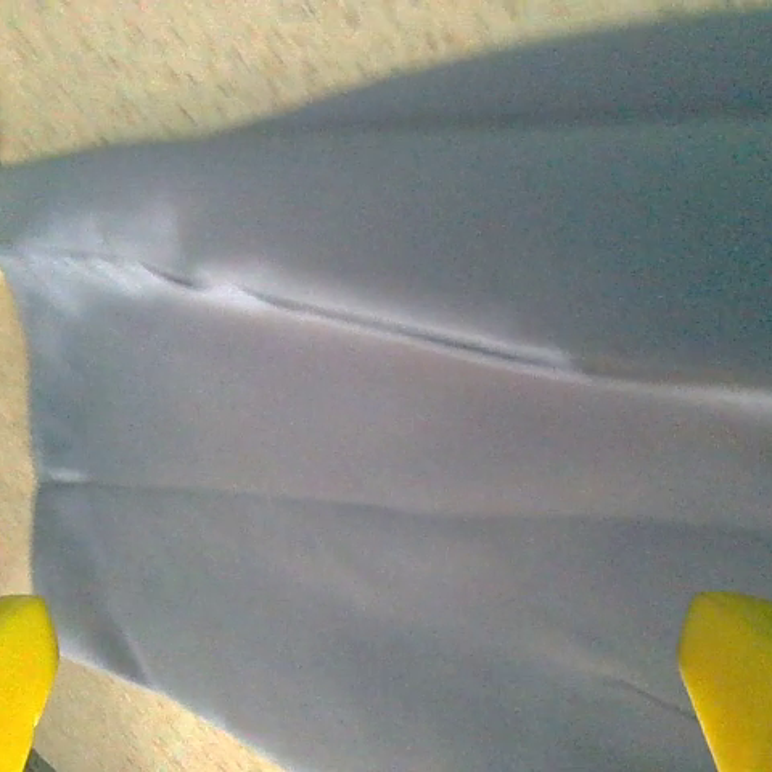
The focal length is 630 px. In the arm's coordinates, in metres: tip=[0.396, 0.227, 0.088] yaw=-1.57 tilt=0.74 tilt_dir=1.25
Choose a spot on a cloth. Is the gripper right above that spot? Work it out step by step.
Cloth: pixel (438, 373)
Spot straight below the gripper: (575, 475)
Gap right in the image ≈ -0.039 m
Gap up in the image ≈ 0.020 m
Image right, in the arm's axes = (cos(yaw), sin(yaw)) = (cos(-1.57), sin(-1.57)) = (0.001, -1.000)
Image up, in the arm's axes = (-sin(yaw), cos(yaw)) = (1.000, 0.001)
Move = gap right · image right + gap up · image up = -0.039 · (0.001, -1.000) + 0.020 · (1.000, 0.001) = (0.020, 0.039) m
Target = tip + move = (0.396, 0.227) + (0.020, 0.039) = (0.416, 0.266) m
Length of the move = √(0.020² + 0.039²) = 0.044 m
Lined up (within 0.02 m)? 0.044 ≥ 0.02, so no
